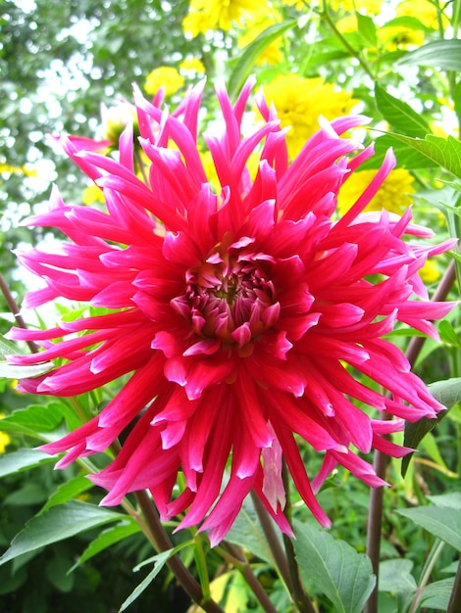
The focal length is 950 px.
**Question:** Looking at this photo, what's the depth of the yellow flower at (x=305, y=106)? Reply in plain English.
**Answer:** Somewhere near 23.6 inches.

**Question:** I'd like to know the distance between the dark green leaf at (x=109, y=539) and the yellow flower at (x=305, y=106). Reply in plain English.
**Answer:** Around 11.7 inches.

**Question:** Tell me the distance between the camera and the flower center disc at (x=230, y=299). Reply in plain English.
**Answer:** It's roughly 15.1 inches from the lens.

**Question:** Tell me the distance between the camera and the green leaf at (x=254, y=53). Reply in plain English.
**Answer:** Depth: 21.0 inches.

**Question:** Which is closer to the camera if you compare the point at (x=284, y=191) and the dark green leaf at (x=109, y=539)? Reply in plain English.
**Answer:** The point at (x=284, y=191) is nearer.

